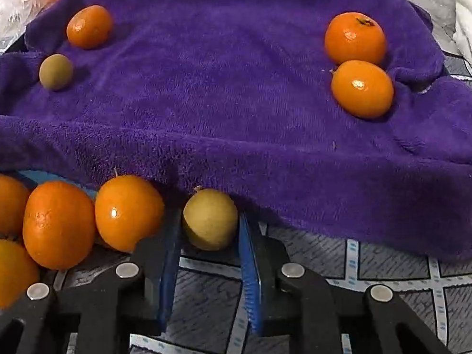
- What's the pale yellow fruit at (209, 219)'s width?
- Around 2.2 cm, I'd say.
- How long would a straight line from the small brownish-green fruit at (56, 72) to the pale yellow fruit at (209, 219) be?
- They're about 15.8 cm apart.
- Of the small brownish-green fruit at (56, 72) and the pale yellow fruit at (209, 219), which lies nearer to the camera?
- The pale yellow fruit.
